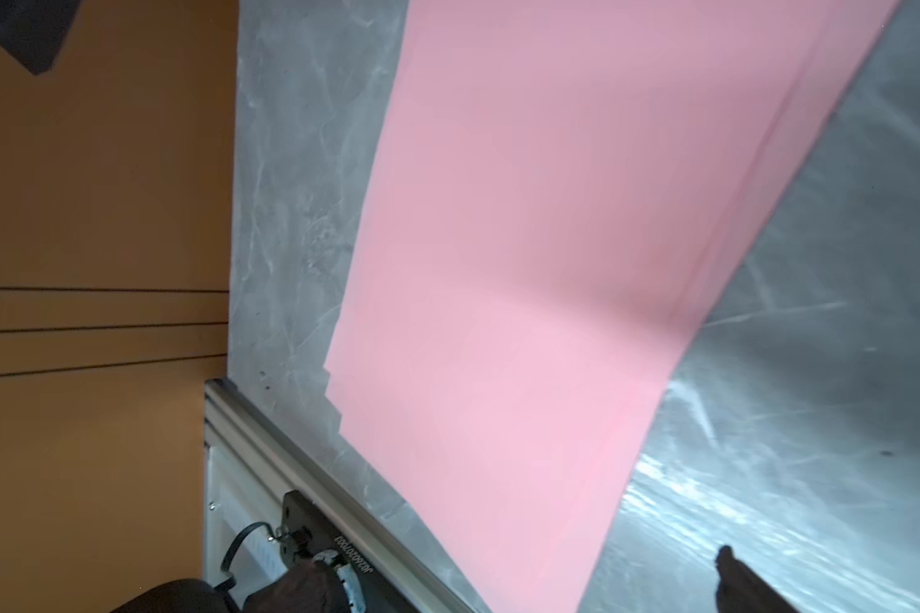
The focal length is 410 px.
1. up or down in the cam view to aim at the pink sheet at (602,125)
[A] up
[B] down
[A] up
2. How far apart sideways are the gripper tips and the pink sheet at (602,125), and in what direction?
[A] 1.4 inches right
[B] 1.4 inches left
[A] 1.4 inches right
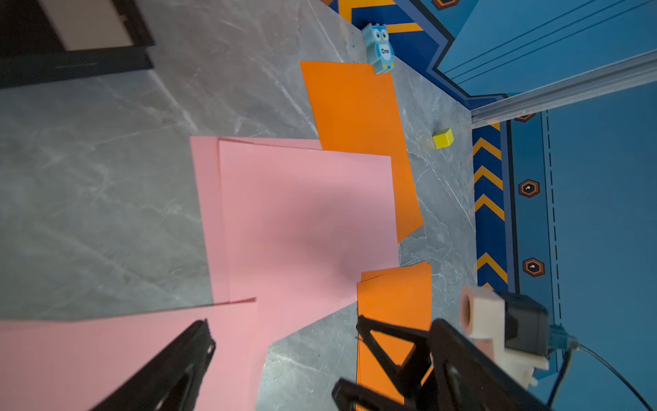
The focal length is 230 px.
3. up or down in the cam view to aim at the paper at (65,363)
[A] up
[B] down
[B] down
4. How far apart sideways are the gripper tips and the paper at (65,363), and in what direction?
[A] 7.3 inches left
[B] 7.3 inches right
[A] 7.3 inches left
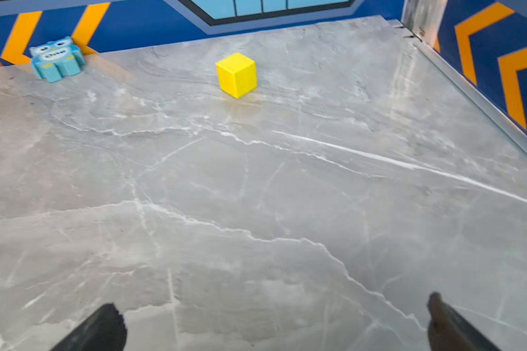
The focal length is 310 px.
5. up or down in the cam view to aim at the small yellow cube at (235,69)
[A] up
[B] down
[A] up
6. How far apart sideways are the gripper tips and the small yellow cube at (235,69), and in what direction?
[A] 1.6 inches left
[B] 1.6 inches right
[A] 1.6 inches left
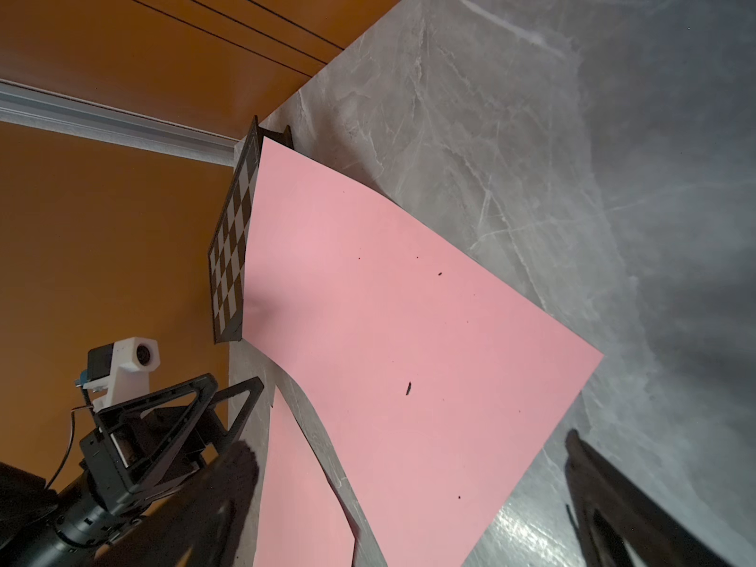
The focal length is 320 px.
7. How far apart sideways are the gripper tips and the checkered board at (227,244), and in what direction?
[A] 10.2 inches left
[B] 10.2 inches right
[A] 10.2 inches left
